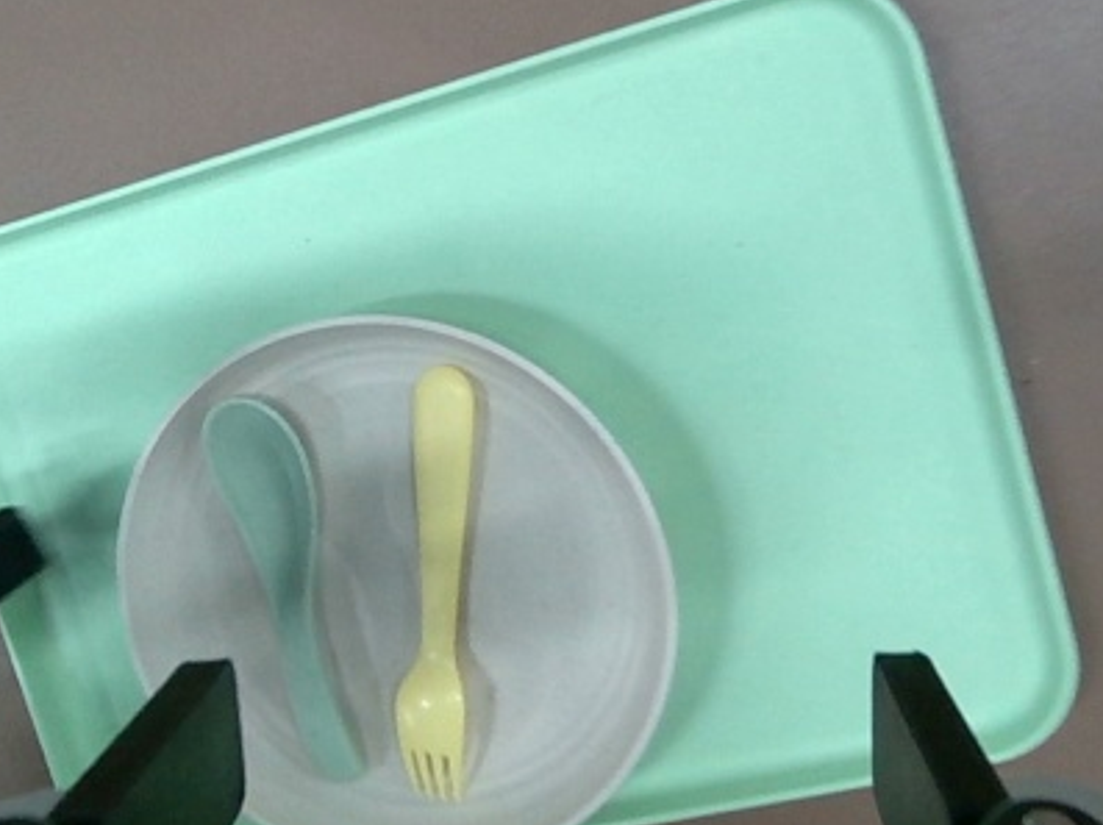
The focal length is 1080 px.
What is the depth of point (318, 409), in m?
0.38
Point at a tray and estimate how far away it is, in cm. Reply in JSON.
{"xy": [693, 209], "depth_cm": 35.7}
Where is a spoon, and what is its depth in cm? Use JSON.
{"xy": [254, 451], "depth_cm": 36.9}
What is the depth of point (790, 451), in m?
0.36
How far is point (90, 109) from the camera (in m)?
0.39
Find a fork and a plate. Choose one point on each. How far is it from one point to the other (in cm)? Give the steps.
Fork: pixel (434, 701), depth ≈ 37.9 cm
Plate: pixel (570, 568), depth ≈ 37.5 cm
Difference across the image ≈ 6.8 cm
Depth difference = 37.9 − 37.5 = 0.4 cm
Straight-line distance = √(difference across the image² + depth difference²) = √(6.8² + 0.4²) = 6.8 cm
